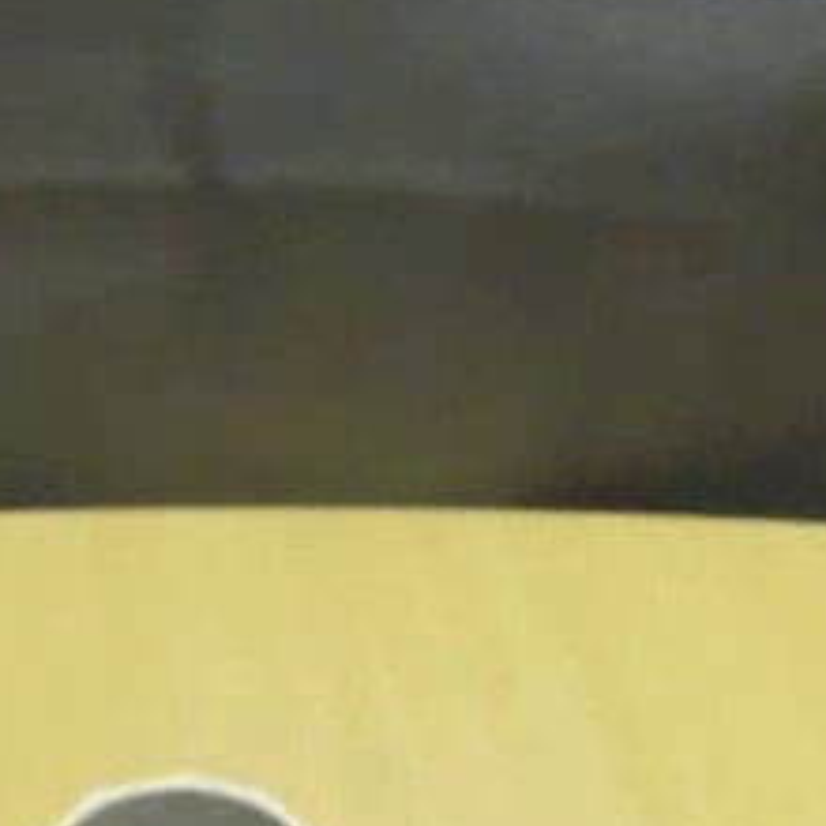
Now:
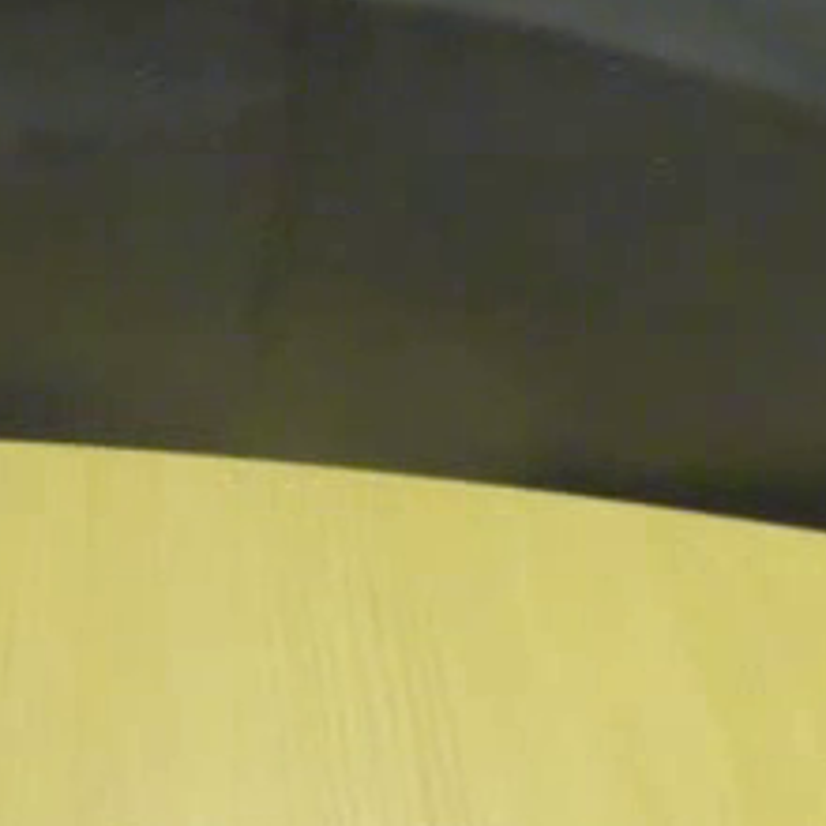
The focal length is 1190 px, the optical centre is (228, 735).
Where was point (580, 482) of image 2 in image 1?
[457, 493]
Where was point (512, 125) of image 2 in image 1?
[353, 254]
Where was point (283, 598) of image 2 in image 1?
[241, 573]
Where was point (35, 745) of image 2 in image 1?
[87, 657]
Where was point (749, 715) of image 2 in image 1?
[571, 616]
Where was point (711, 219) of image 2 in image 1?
[505, 294]
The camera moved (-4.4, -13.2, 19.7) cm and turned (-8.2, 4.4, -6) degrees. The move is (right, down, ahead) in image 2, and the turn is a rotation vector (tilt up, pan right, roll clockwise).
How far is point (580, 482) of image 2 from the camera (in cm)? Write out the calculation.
In image 1: (457, 493)
Lens distortion: too large to triangulate
Estimated depth ~ 49.3 cm
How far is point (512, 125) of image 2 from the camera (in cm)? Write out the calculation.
In image 1: (353, 254)
Lens distortion: too large to triangulate
Estimated depth ~ 37.5 cm
